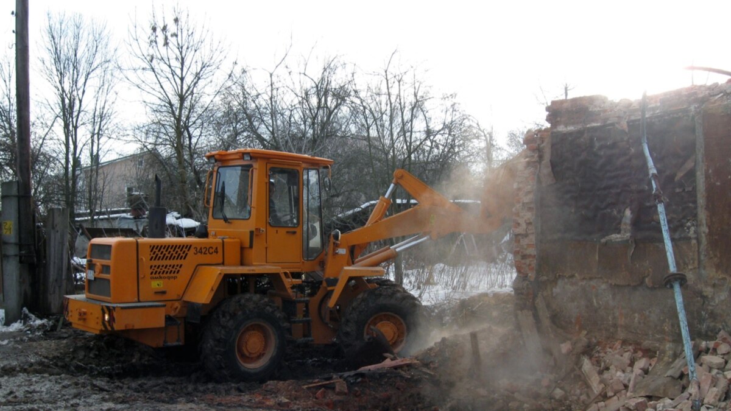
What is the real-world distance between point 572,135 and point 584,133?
157 millimetres

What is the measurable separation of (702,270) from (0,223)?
36.5ft

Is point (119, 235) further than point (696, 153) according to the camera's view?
Yes

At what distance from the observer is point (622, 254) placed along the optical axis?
23.3ft

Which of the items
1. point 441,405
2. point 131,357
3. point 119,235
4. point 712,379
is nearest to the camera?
point 712,379

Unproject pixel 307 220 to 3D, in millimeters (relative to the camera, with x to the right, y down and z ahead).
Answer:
(-806, 205, 9227)

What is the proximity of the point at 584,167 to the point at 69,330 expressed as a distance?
8534mm

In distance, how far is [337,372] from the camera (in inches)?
353

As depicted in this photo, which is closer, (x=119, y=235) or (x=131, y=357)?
(x=131, y=357)

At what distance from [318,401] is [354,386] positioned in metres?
0.57

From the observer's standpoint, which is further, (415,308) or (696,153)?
(415,308)

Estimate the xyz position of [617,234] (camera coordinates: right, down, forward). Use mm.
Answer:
(2746, 319, 7184)

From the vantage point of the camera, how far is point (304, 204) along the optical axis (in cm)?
918

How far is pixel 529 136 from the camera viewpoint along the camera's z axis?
821 centimetres

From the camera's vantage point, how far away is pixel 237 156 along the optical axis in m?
8.87

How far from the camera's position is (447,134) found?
56.0 ft

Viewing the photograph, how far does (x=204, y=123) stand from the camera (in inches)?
817

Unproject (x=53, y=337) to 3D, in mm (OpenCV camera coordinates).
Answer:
(-4961, 2105, 10492)

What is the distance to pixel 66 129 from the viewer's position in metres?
24.6

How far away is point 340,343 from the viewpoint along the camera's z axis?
904 centimetres

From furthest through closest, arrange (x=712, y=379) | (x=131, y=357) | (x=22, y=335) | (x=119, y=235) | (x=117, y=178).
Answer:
1. (x=117, y=178)
2. (x=119, y=235)
3. (x=22, y=335)
4. (x=131, y=357)
5. (x=712, y=379)

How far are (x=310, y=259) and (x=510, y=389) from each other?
3381 mm

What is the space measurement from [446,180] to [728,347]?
37.4 feet
